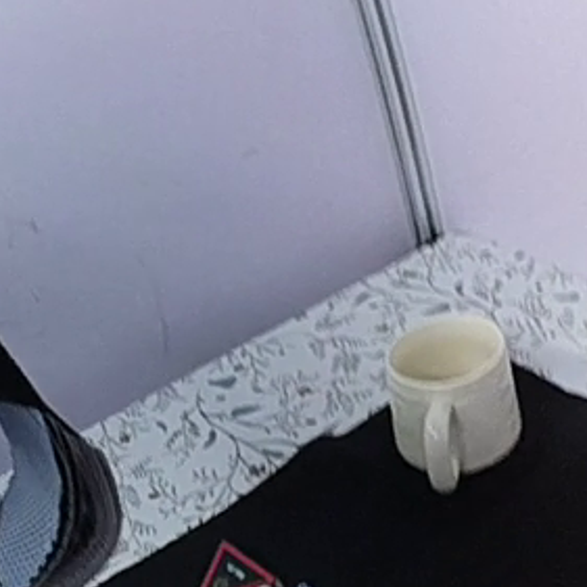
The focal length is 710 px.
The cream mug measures 91 mm across.
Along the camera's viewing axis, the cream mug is 483 mm out.
